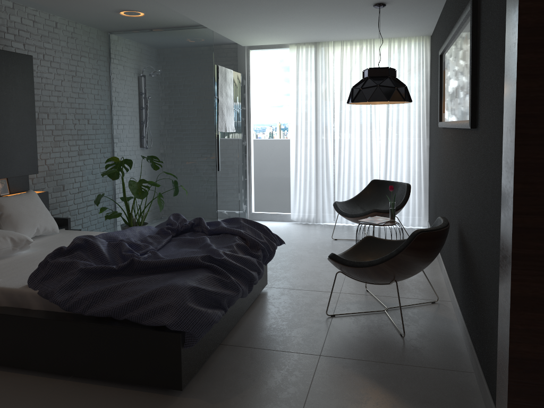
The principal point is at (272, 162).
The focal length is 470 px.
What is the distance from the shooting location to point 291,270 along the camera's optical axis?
4.43 m

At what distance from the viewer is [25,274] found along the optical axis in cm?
298

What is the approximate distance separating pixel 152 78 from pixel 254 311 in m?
3.40

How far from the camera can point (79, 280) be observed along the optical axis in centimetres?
266

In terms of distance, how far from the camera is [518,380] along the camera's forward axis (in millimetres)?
982

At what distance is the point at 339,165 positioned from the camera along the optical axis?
250 inches

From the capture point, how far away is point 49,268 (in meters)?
2.74

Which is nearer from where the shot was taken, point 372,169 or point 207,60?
point 207,60

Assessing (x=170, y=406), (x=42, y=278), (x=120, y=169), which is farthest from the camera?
(x=120, y=169)

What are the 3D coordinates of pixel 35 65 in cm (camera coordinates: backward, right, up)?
(-468, -236, 96)

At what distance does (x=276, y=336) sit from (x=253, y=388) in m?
0.63

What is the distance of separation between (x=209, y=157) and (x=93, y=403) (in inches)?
140

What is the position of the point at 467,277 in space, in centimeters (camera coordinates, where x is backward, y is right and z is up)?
(-289, 121, -71)

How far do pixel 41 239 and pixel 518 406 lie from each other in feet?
12.5

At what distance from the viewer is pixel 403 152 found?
243 inches

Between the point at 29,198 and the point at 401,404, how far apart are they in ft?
10.8

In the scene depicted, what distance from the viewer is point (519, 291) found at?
0.97m

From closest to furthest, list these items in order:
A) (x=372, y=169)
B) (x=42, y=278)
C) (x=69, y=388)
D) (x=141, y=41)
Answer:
(x=69, y=388) → (x=42, y=278) → (x=141, y=41) → (x=372, y=169)

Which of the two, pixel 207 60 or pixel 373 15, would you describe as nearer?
pixel 373 15

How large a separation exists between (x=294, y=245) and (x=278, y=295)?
1.59 metres

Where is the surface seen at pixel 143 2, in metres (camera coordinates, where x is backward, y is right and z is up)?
(-4.47, -1.22, 1.52)

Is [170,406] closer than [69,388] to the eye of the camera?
Yes

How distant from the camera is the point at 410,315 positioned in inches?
132
